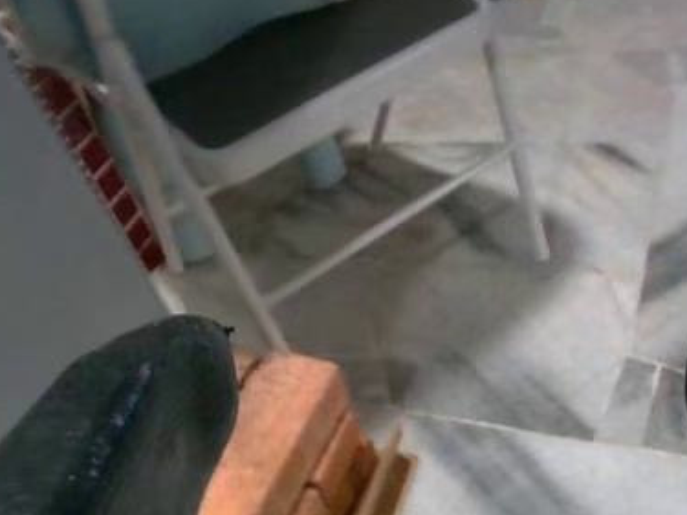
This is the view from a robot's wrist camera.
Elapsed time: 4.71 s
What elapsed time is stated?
The stated elapsed time is 4.71 s.
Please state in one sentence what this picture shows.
The picture shows a pale-framed chair with a dark seat standing on a light, veined floor, with a rounded dark object and some orange-brown blocks in the foreground.
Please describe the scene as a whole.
A chair with a light frame and a dark seat stands on a pale, grey-veined floor, casting a shadow beneath it. In the lower left, a rounded black object appears beside a group of orange-brown blocks. A plain grey surface and a strip of small dark red tiles are visible along the left side.
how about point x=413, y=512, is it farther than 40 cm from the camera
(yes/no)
Yes.
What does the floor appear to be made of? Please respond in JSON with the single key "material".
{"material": "marble or marble-look tile"}
